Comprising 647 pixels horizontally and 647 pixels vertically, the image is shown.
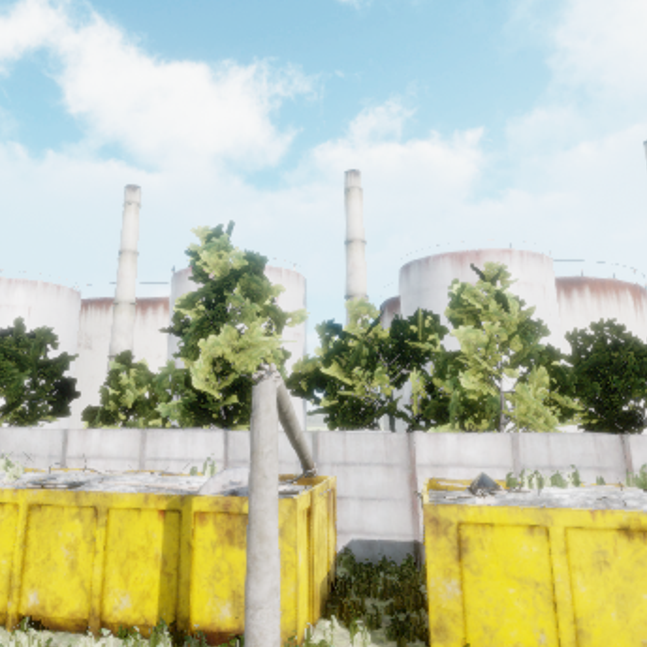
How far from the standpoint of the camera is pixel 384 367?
1033 inches

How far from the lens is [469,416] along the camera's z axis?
803 inches

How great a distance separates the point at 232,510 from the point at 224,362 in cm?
970

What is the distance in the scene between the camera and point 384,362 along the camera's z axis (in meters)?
26.2

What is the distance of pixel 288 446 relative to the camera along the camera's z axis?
19.2 m

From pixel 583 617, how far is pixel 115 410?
83.4 feet

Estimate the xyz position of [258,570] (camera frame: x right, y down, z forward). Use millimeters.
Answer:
(-977, 3494, 9033)

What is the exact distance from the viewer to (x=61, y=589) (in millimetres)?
12333

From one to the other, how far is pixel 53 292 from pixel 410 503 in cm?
5119

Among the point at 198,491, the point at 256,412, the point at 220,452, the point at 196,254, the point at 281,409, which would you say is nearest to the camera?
the point at 256,412

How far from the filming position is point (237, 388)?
21.1m

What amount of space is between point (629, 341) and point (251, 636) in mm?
19635

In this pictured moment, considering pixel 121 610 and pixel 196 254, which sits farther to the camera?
pixel 196 254

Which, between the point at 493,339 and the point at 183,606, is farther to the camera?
the point at 493,339

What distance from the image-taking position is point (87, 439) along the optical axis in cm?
2048

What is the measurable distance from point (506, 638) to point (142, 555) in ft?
22.1

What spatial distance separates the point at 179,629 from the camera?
11.8m

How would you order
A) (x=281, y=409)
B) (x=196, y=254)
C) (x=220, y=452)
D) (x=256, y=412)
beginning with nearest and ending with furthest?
(x=256, y=412)
(x=281, y=409)
(x=220, y=452)
(x=196, y=254)

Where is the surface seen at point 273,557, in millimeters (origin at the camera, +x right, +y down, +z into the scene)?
(-768, 3336, 9109)

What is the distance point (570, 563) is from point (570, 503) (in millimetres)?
1504

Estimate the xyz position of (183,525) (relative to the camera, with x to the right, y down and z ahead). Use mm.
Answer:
(-2786, 3890, 12077)

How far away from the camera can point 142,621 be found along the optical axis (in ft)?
39.4

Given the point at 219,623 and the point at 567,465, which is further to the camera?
the point at 567,465
